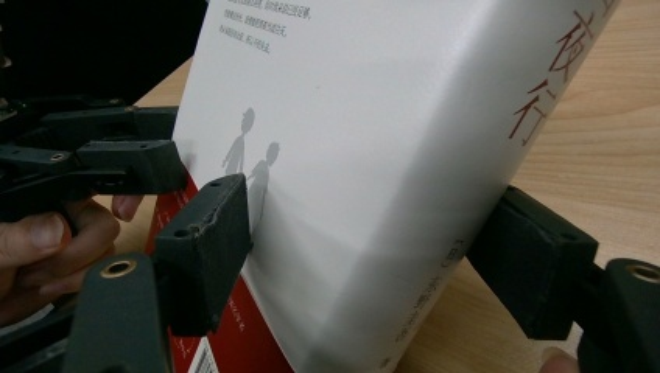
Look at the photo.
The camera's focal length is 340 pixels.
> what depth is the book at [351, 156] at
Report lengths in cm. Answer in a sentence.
The range from the camera to the book at [351, 156] is 7.1cm.
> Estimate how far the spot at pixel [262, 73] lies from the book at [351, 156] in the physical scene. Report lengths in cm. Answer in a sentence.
Between the book at [351, 156] and the spot at pixel [262, 73], the distance is 4.7cm.
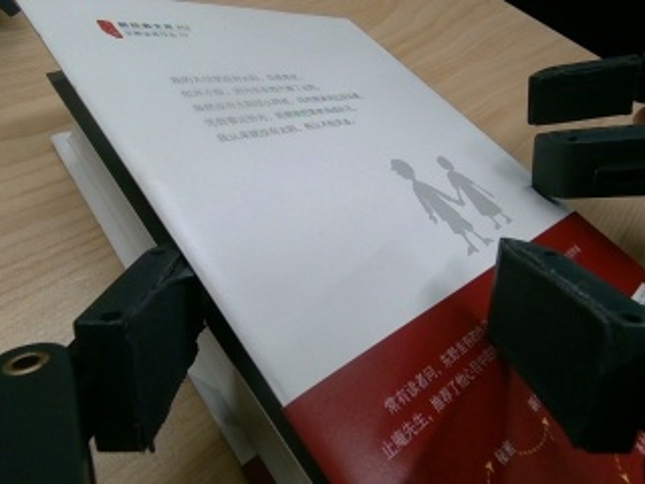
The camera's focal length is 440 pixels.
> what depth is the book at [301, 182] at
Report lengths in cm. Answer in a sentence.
The range from the camera to the book at [301, 182] is 11.0cm.
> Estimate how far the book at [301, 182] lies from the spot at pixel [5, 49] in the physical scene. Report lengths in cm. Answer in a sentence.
Between the spot at pixel [5, 49] and the book at [301, 182], the distance is 17.3cm.
